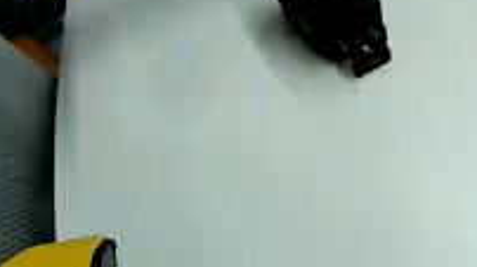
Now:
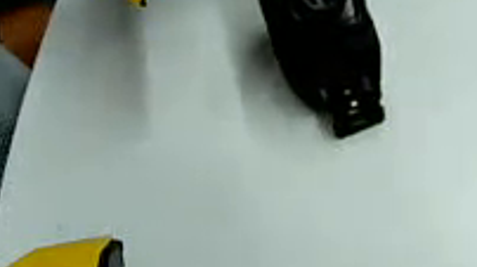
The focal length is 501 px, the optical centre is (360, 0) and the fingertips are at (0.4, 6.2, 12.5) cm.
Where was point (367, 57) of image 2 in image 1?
[371, 12]
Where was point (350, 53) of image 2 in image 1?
[357, 11]
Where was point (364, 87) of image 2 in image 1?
[372, 35]
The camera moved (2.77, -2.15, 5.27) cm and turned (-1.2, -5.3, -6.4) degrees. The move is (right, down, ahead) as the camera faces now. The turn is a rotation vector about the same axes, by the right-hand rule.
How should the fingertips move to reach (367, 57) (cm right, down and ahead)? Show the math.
In image 1: (371, 12)
Lens distortion: small
Corrected for the turn = (371, 12) rotated by (1.2, 5.3, 6.4) degrees = (417, 5)
Shift in y = 5 − 57 = -52 px
Pixels from centre = 5 − 0 = 5 px
Depth = (focal length × move down − pixels from centre × move ahead) / shift = (501 × (-2.15) − 5 × 5.27) / (-52) = (-1077.15 − 26.35) / (-52) = -1103.5 / (-52) = 21.2 cm
Right of the camera = (x − centre x) × depth / focal length = (367 − 360) × 21.2 / 501 = 0.3 cm
Down from the camera = (y − centre y) × depth / focal length = (57 − 0) × 21.2 / 501 = 2.4 cm
Offset = (right, down, depth) − fingertips = (0.3, 2.4, 21.2) − (0.4, 6.2, 12.5) = (-0.1, -3.8, 8.7) cm
Between the fingers? no
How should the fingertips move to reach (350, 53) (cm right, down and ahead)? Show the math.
In image 1: (357, 11)
Lens distortion: small
Corrected for the turn = (357, 11) rotated by (1.2, 5.3, 6.4) degrees = (403, 3)
Shift in x = 403 − 350 = 53 px
Pixels from centre = 403 − 360 = 43 px
Depth = (focal length × move right − pixels from centre × move ahead) / shift = (501 × 2.77 − 43 × 5.27) / 53 = (1387.77 − 226.61) / 53 = 1161.16 / 53 = 21.9 cm
Right of the camera = (x − centre x) × depth / focal length = (350 − 360) × 21.9 / 501 = -0.4 cm
Down from the camera = (y − centre y) × depth / focal length = (53 − 0) × 21.9 / 501 = 2.3 cm
Offset = (right, down, depth) − fingertips = (-0.4, 2.3, 21.9) − (0.4, 6.2, 12.5) = (-0.8, -3.9, 9.4) cm
Between the fingers? no
